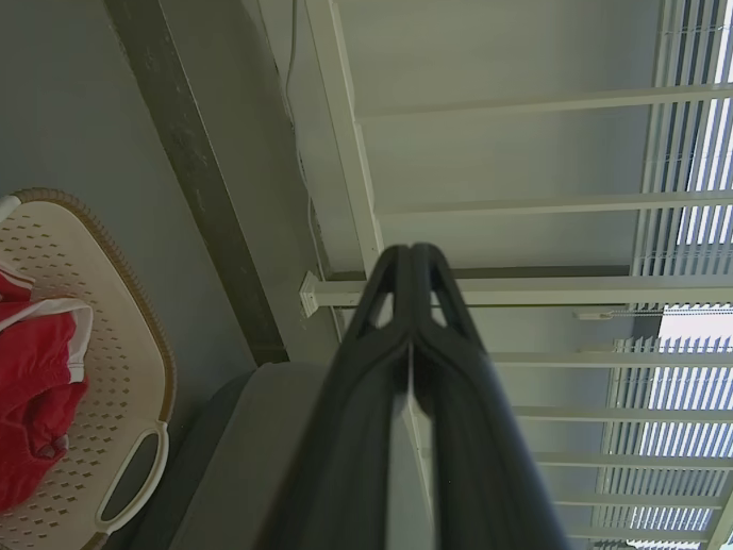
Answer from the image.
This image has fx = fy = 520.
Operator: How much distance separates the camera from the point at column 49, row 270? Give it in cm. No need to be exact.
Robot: 50 centimetres.
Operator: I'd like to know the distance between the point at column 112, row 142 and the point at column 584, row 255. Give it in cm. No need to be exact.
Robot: 95 centimetres.
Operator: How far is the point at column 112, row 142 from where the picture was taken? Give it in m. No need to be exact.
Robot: 0.67 metres.
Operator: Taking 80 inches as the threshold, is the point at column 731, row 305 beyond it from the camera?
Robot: No.
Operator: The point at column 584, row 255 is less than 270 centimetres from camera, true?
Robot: Yes.
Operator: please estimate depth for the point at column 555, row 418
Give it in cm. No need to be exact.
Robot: 127 centimetres.
